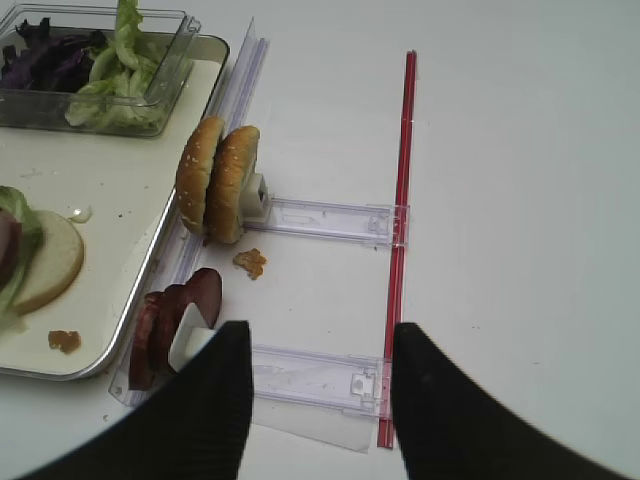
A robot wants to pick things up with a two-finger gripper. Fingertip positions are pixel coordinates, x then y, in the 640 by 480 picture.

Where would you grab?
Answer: [[175, 163], [262, 175]]

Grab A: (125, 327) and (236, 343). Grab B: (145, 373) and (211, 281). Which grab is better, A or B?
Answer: A

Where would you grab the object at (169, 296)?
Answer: [[134, 294], [231, 365]]

